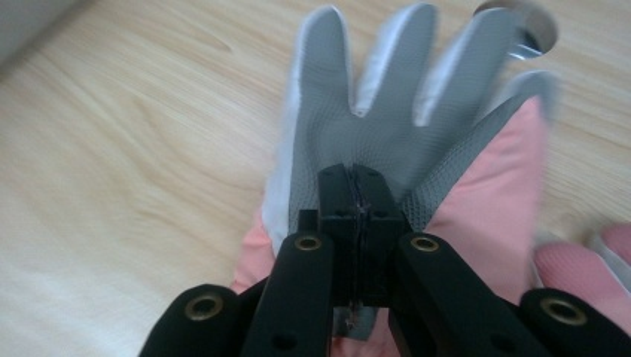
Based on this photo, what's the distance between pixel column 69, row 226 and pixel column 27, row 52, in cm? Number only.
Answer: 12.7
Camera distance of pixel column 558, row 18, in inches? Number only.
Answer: 7.8
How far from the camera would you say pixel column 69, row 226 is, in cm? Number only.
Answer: 16.1
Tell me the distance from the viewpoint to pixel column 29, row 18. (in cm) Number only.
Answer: 19.5
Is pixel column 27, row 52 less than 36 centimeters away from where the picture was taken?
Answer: Yes
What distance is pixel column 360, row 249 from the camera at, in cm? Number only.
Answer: 7.9
